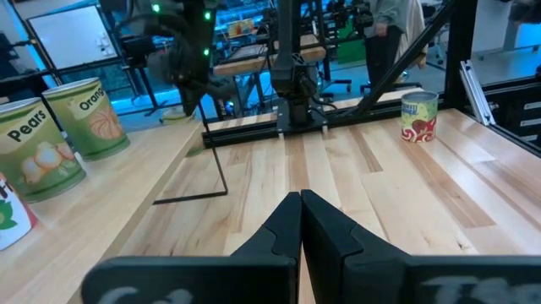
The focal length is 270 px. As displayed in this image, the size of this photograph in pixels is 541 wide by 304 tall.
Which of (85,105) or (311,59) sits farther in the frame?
(311,59)

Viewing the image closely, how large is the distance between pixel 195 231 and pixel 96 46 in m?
4.520

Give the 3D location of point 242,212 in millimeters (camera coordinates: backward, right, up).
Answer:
(-454, -51, -96)

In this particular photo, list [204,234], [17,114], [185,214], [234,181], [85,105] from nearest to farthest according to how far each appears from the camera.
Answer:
[17,114] → [85,105] → [204,234] → [185,214] → [234,181]

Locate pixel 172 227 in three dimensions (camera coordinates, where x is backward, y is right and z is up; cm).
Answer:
(-45.2, -16.8, -12.1)

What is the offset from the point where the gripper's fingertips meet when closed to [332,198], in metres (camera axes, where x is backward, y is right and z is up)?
(-0.331, 0.086, -0.051)

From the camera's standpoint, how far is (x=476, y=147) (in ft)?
1.597

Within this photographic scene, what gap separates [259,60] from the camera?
1834 mm

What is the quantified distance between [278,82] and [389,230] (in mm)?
395

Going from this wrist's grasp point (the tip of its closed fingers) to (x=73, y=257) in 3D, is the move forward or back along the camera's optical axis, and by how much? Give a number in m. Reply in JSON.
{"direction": "forward", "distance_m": 0.092}

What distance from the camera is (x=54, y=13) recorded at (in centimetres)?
370.1

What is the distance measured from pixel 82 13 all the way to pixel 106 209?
4.715m

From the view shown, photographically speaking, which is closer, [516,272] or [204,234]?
[516,272]

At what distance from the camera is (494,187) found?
0.391 m

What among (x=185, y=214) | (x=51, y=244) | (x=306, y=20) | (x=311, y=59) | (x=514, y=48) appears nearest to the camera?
(x=51, y=244)

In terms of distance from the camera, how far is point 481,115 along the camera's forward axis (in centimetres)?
55.8

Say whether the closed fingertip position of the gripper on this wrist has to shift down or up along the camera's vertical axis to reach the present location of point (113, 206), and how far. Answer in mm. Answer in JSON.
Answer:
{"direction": "down", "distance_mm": 30}

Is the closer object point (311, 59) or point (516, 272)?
point (516, 272)

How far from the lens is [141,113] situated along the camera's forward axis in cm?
369.1

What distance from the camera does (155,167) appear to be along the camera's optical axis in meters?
0.316

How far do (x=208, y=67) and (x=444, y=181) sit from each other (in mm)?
418

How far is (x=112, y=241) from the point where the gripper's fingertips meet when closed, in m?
0.175

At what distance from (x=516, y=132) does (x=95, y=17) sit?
4734 mm

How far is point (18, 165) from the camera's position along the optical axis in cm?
27.5

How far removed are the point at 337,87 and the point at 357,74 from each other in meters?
0.348

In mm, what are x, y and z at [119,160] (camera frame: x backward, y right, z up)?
(-353, -199, -8)

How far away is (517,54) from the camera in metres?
3.393
